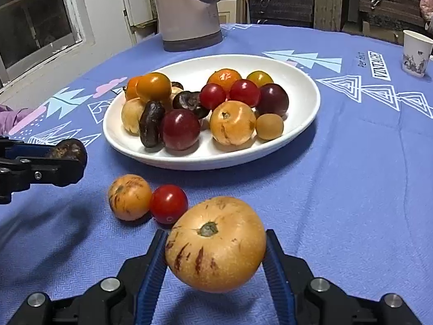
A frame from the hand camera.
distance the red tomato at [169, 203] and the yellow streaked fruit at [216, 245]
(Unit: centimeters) Looks like 9.3 cm.
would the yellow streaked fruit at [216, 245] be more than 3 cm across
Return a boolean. True
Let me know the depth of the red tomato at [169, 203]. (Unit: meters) It's about 0.185 m away.
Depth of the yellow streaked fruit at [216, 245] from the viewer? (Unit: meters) I'd estimate 0.099 m.
